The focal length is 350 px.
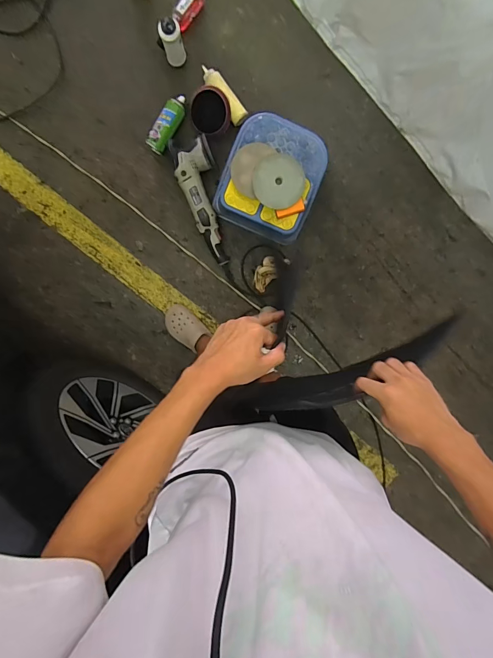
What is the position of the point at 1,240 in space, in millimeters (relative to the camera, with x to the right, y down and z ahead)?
(-839, -304, 1214)

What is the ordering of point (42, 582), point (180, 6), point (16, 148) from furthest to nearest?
1. point (16, 148)
2. point (180, 6)
3. point (42, 582)

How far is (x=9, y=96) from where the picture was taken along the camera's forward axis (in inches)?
44.90

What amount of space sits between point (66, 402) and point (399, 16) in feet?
3.735

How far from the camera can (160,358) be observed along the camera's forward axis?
4.352 feet

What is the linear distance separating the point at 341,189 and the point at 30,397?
1130 mm

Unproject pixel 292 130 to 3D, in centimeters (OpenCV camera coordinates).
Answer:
(14.1, -60.5, 108.0)

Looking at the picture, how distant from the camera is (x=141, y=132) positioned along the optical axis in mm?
1171

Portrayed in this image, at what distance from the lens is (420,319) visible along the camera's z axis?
4.323 ft

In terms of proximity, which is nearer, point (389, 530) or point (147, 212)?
point (389, 530)

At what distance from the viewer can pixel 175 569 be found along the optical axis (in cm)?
30.1

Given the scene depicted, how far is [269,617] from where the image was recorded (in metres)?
0.224

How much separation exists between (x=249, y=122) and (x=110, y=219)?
56.8 cm

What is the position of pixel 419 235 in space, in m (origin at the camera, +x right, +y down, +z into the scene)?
(0.618, -0.332, 1.265)

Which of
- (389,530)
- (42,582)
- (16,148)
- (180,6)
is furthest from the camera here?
(16,148)

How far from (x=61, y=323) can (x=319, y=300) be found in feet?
3.123

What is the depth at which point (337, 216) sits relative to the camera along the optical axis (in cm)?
123.4

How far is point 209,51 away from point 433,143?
765mm

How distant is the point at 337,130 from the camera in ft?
3.884

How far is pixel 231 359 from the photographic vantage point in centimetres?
46.0

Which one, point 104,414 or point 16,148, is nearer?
point 104,414

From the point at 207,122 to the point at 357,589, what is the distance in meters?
1.269
